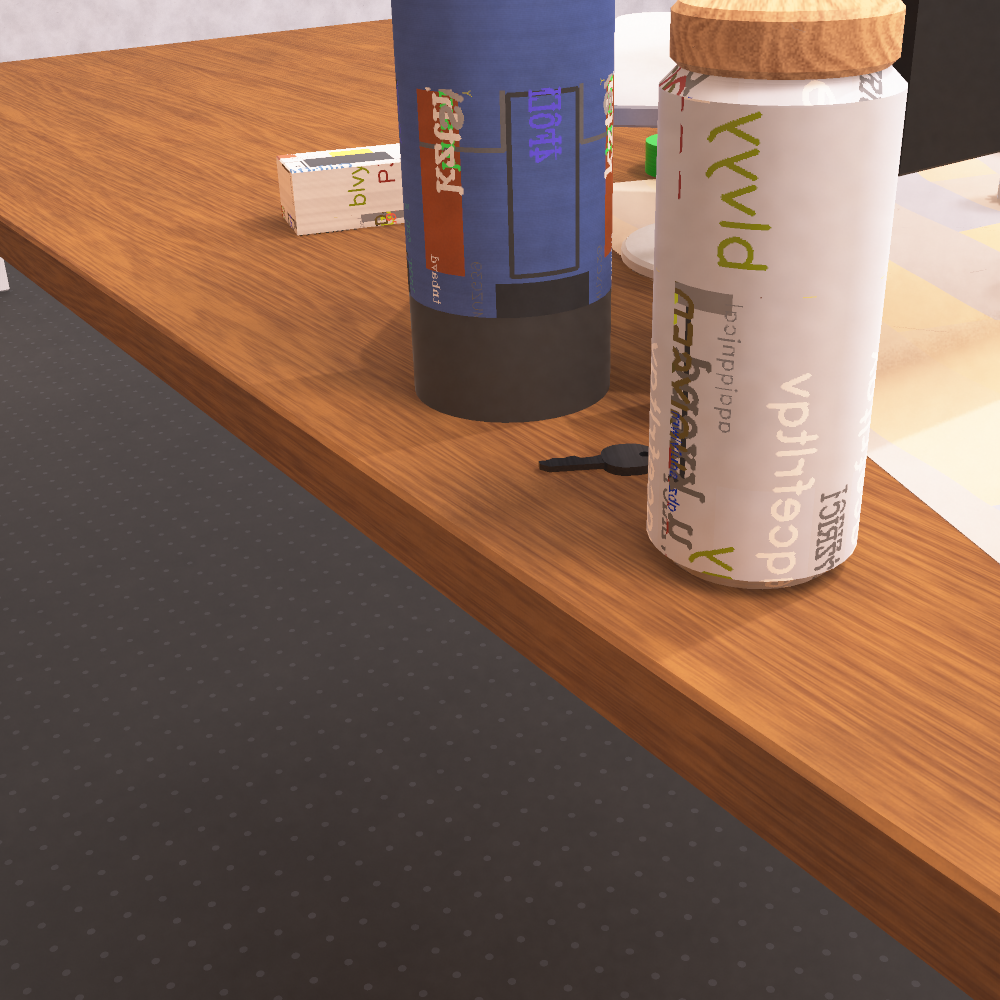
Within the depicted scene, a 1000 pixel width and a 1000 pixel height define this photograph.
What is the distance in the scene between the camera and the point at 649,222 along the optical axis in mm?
709

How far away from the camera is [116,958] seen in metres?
1.050

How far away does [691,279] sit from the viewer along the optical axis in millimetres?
329

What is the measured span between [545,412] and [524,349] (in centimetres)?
2.6

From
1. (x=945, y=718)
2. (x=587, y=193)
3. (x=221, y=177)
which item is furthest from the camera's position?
(x=221, y=177)

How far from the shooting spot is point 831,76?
0.987 feet

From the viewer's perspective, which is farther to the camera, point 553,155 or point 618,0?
point 618,0

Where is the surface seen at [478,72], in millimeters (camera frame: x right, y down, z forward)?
(-7, -138, 418)

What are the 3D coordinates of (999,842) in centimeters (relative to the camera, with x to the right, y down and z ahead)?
(10.5, 7.2, 27.3)

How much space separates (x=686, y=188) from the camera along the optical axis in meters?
0.321

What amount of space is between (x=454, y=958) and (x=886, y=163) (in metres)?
0.863

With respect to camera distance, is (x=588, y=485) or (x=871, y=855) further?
(x=588, y=485)

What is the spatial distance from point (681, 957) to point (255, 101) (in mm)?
776

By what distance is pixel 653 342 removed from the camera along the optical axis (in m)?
0.356

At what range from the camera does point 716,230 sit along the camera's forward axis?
0.319m

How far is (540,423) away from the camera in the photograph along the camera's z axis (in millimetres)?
472

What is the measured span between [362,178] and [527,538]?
0.366 m
